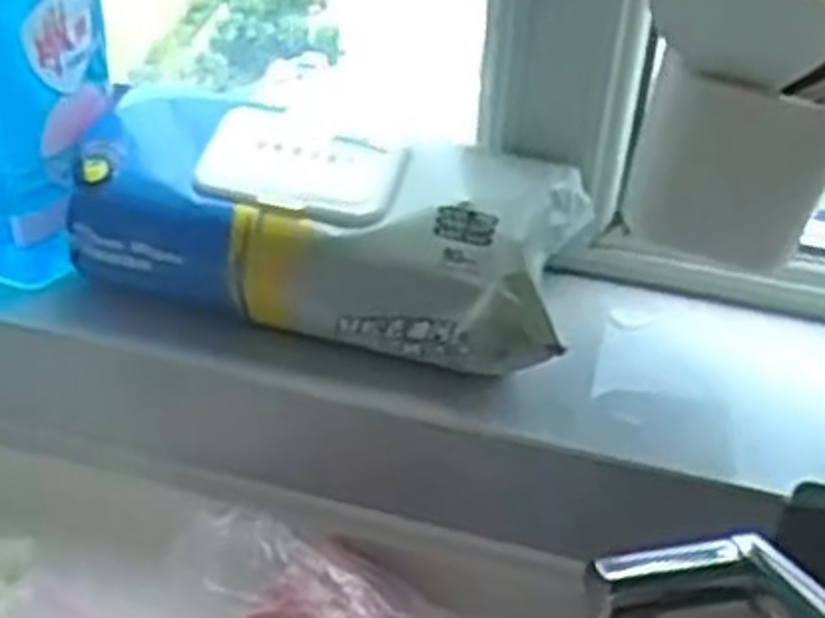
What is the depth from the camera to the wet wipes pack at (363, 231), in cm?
62.3
